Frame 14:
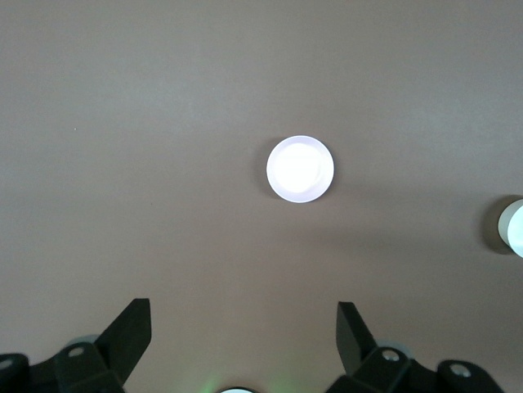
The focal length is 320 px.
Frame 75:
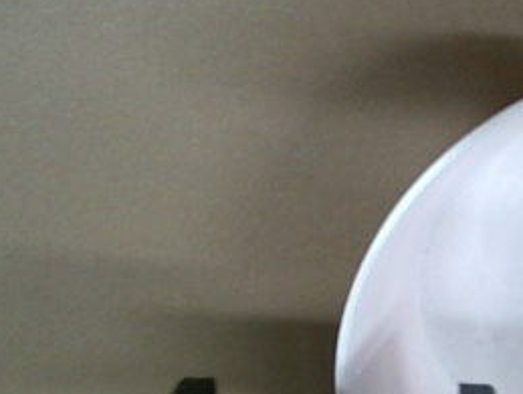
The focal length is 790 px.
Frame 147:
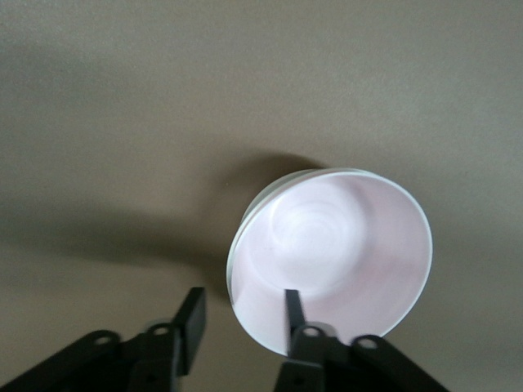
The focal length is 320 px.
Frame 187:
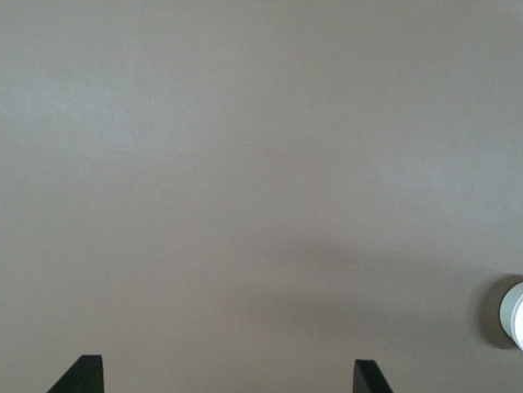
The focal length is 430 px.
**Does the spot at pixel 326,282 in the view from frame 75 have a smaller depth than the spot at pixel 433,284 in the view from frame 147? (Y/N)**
Y.

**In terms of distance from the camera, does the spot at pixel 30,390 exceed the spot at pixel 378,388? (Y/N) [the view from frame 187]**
Y.

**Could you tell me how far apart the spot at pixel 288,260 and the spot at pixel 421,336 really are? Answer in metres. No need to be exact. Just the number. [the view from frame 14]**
0.32

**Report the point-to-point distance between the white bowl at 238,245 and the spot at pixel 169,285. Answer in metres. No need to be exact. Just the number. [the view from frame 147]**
0.08

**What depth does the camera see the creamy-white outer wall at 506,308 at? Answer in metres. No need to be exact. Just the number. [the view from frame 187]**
0.63

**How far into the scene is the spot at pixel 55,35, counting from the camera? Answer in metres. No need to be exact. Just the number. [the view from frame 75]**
0.18

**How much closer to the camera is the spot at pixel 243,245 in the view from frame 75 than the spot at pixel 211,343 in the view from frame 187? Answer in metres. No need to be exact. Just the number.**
0.42

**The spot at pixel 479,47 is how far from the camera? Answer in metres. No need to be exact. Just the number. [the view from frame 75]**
0.17

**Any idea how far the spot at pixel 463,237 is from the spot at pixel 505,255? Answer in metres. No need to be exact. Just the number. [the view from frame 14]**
0.09

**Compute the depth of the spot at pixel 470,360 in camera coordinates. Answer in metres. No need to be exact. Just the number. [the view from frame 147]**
0.28

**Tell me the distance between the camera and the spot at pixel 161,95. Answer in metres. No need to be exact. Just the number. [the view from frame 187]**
0.60

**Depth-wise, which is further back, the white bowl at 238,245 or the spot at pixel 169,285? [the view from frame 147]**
spot at pixel 169,285

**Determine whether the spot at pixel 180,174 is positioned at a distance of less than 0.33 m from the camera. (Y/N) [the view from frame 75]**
Y.

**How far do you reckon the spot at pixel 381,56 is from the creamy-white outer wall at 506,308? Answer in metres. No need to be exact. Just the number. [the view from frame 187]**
0.42

